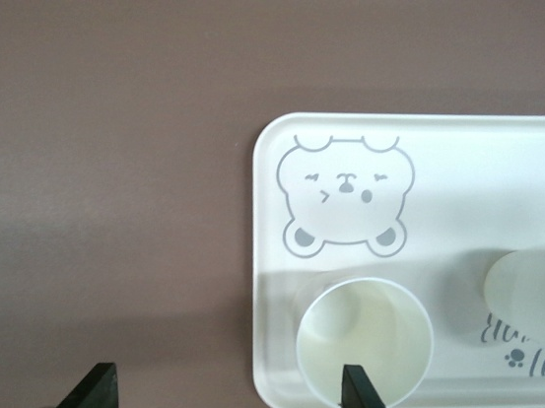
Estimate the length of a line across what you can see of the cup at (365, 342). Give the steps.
Actual size ~ 9.5 cm
Edge pixels: (297, 342), (433, 342)
Size in the image = 433 - 297 = 136 px
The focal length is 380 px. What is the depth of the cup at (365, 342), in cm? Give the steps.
Distance from the camera = focal length * actual size / size in the image = 380 * 9.5 / 136 = 26.5 cm
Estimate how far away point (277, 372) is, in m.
0.288
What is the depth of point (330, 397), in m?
0.226
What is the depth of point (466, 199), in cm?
28.8
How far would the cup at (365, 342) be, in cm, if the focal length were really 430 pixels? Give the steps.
Distance from the camera = focal length * actual size / size in the image = 430 * 9.5 / 136 = 30.0 cm
